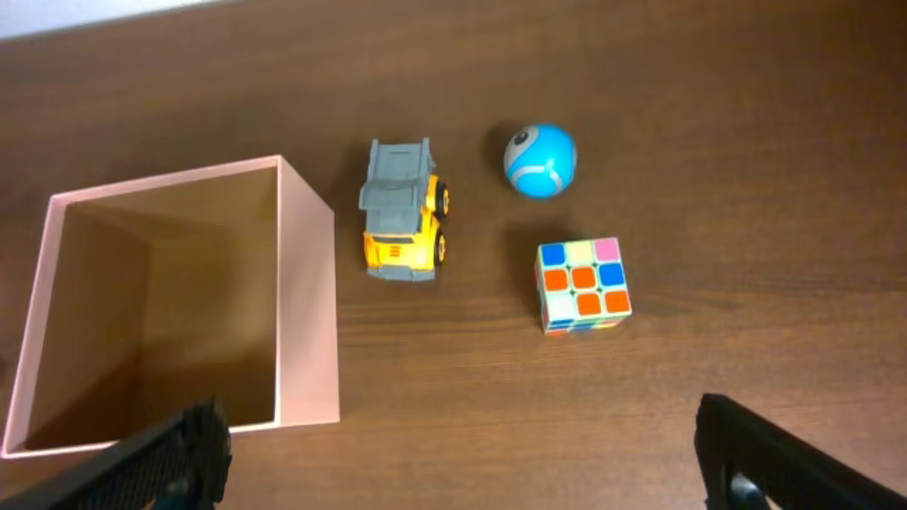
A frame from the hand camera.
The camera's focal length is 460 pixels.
How far is the colour cube located at x=581, y=281 laterally from where the fingertips are?
A. left 9 centimetres B. right 9 centimetres
Answer:
B
How far does the hand need to go straight ahead to be even with the colour cube located at x=581, y=281?
A. 40 centimetres B. 21 centimetres
Answer:
B
